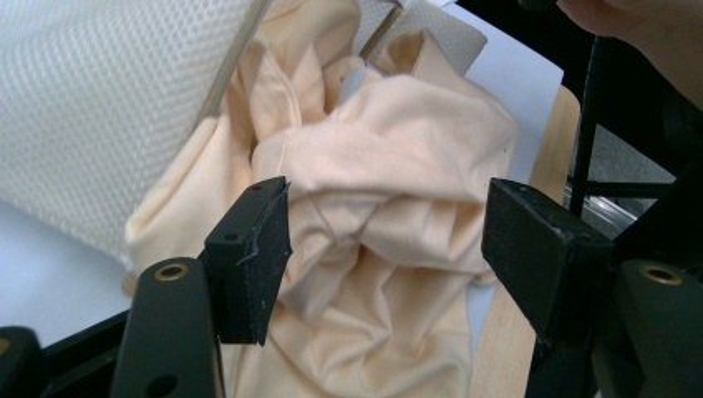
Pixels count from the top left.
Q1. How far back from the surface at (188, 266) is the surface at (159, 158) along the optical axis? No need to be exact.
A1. 3 in

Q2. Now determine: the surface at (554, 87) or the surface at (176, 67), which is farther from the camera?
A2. the surface at (554, 87)

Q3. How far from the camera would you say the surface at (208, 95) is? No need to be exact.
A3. 6 in

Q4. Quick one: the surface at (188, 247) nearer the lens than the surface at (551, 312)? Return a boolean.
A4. false

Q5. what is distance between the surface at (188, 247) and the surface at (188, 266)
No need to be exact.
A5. 2 in

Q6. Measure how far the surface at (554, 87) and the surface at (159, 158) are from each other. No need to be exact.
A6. 14 in

